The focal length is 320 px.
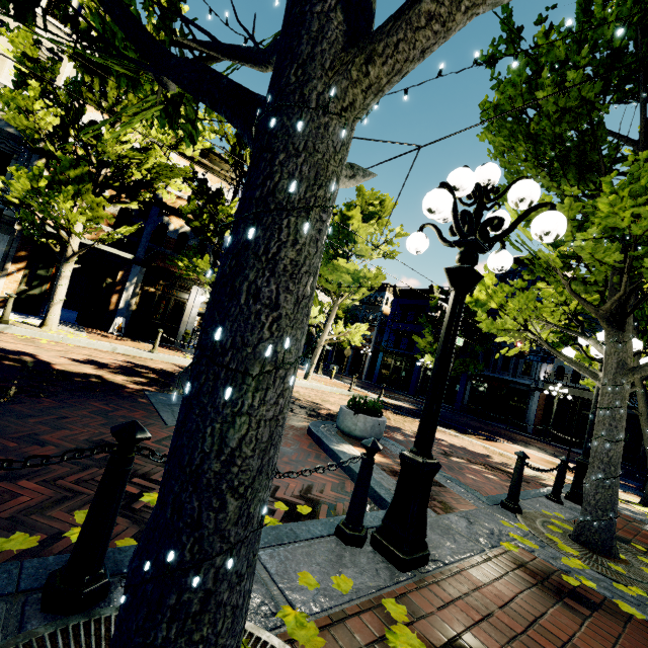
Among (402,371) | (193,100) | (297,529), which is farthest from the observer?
(402,371)

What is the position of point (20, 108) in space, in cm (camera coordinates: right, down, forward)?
(-805, -571, 860)

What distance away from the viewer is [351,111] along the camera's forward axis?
0.96m

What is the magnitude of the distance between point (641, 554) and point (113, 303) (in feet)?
56.7

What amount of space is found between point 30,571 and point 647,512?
10841 mm

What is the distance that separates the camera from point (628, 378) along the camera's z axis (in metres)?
4.30

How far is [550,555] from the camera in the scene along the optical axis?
12.0ft

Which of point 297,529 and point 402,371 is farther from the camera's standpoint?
point 402,371

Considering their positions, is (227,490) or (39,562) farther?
(39,562)

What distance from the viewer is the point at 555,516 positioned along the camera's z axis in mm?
5086

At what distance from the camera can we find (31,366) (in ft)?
20.1

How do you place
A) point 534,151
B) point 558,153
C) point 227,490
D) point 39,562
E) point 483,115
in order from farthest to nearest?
1. point 483,115
2. point 534,151
3. point 558,153
4. point 39,562
5. point 227,490

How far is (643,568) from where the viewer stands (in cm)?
396

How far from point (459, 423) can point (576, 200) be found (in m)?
13.7

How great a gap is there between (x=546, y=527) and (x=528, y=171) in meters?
5.35

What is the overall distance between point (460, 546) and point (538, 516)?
8.19ft

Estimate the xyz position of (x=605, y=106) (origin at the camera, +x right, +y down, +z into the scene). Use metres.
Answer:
(3.48, -2.68, 4.00)

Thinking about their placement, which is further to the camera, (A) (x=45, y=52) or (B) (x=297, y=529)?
(A) (x=45, y=52)

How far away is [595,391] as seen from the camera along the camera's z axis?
6613mm

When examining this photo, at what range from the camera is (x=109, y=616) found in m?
1.57

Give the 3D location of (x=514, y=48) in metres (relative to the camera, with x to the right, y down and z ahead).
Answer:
(3.18, -4.60, 5.41)

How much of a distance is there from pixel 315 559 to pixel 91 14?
14.7ft

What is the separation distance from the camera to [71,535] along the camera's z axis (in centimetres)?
221
